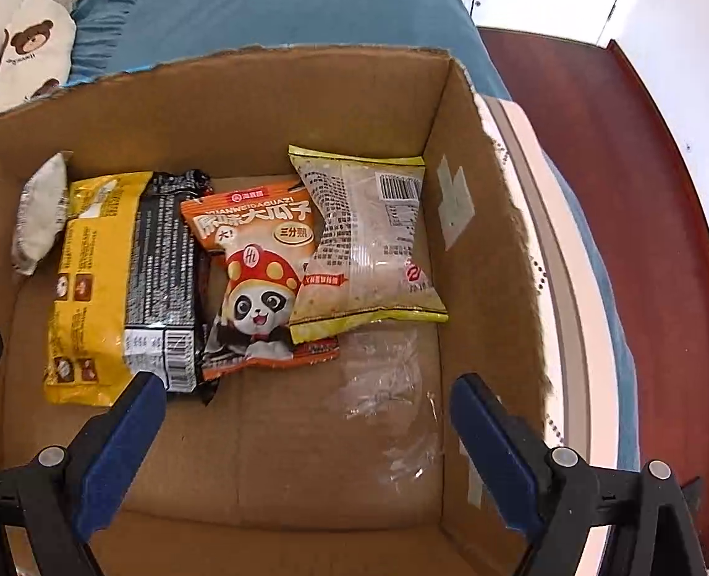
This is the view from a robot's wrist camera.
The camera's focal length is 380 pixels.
Taking 10 cm as the threshold, is the black packet at [164, 278] beyond it from the camera?
Yep
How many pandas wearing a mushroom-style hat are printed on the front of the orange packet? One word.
One
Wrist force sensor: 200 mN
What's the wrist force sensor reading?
200 mN
What's the distance between the open cardboard box at [285, 476] and the black packet at [164, 278]? Report lengths in centimeters. Digits only.
13.0
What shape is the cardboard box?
It's a rectangular box with an open top.
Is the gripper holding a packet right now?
No, it's empty.
